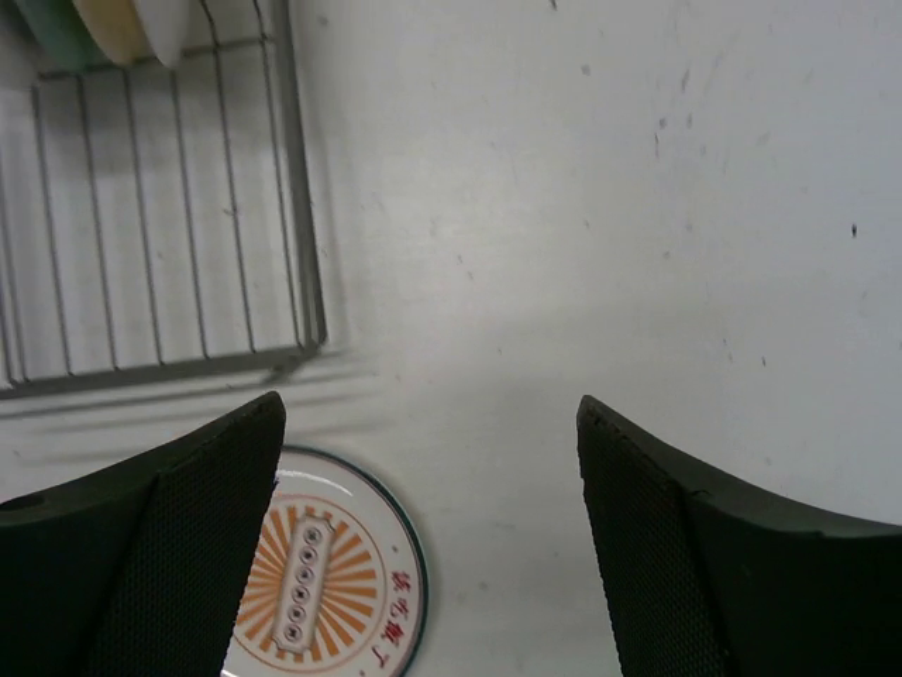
Input: How far left/right must the TCP travel to sit in line with the dish rack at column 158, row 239?
Output: left by 190 mm
Input: State the lateral offset of the cream plate at column 336, row 593 with respect to the gripper tips.
Output: left by 67 mm
Input: How far ahead, along the approach direction, is the dish rack from the gripper fingers?
Output: 202 mm
Input: How far past the fingertips, in the pointing direction, is the cream plate at column 336, row 593?
Output: 16 mm
